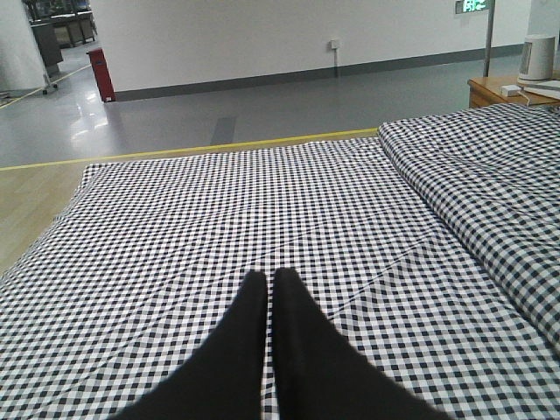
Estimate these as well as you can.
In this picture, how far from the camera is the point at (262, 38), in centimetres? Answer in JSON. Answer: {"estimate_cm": 445.0}
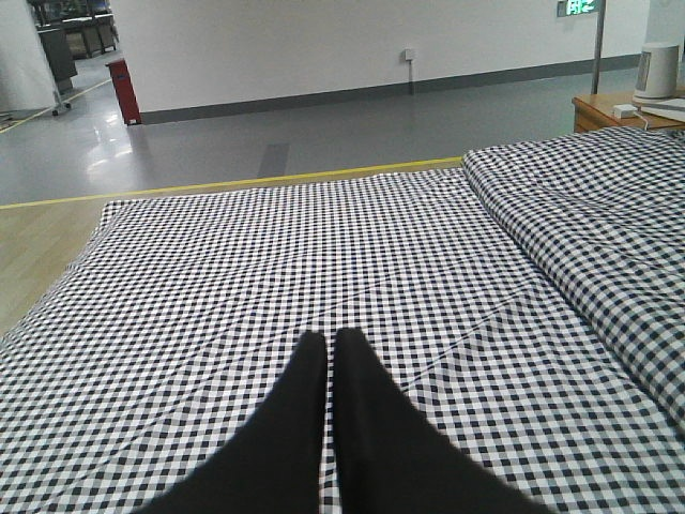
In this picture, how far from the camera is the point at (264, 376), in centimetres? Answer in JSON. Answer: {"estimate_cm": 79.8}
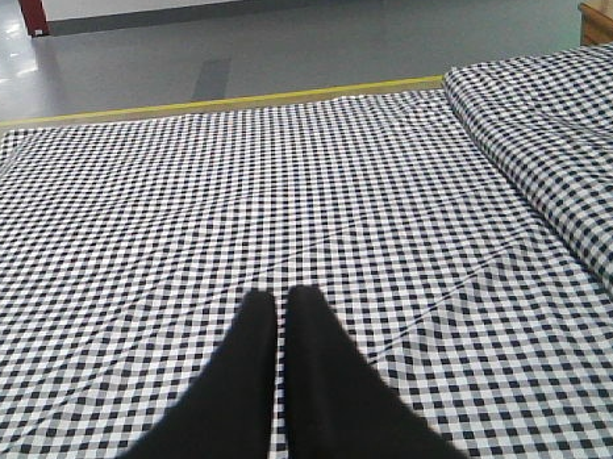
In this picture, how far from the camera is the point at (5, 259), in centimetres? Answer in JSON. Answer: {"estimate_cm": 103.3}
